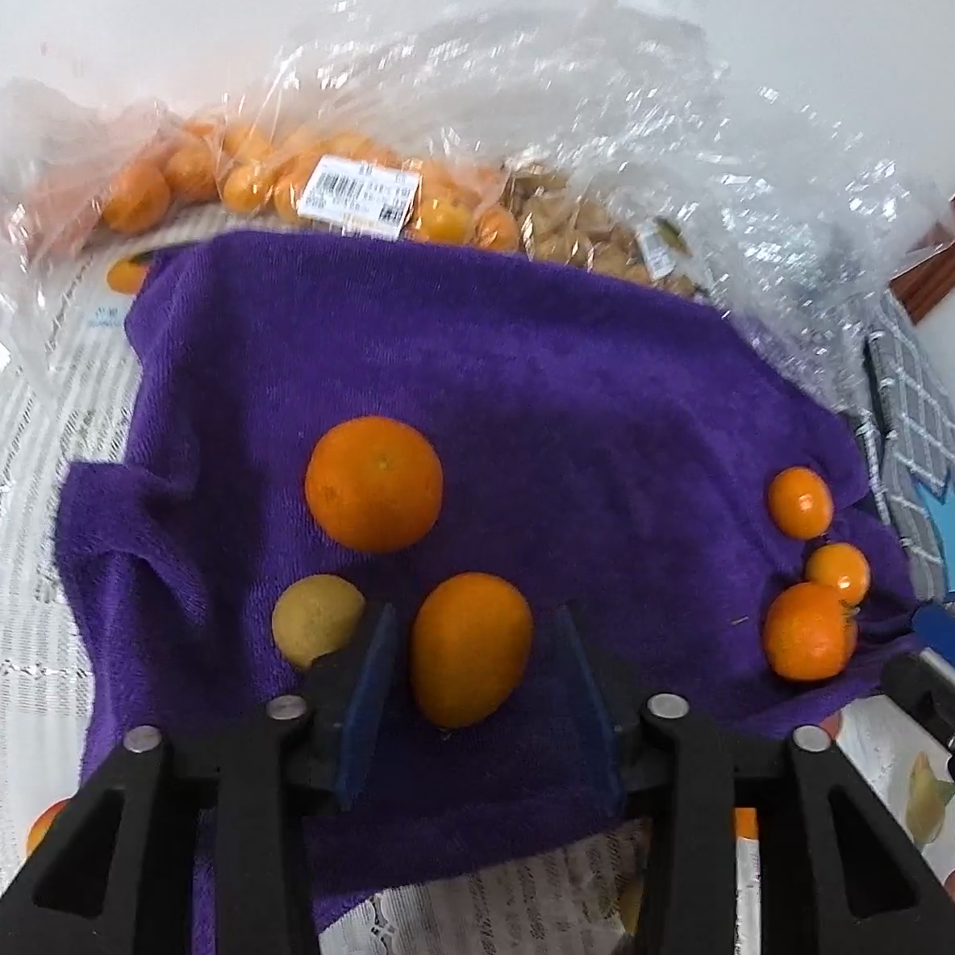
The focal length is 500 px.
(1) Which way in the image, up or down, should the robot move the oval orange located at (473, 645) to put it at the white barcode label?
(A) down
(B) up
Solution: B
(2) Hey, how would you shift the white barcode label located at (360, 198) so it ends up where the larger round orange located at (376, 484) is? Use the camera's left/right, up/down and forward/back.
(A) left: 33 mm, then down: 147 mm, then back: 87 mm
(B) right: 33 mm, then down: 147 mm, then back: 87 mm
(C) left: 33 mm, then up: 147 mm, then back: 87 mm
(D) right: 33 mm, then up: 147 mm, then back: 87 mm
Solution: B
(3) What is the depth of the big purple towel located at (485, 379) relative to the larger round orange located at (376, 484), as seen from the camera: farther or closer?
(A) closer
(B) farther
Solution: B
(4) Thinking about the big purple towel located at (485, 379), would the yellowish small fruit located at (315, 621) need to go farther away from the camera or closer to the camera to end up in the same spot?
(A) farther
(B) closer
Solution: A
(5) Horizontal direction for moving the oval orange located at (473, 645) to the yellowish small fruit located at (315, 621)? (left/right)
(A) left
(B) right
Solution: A
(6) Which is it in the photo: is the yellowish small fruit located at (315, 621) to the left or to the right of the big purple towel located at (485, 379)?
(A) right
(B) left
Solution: B
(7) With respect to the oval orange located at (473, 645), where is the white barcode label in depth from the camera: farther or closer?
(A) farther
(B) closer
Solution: A
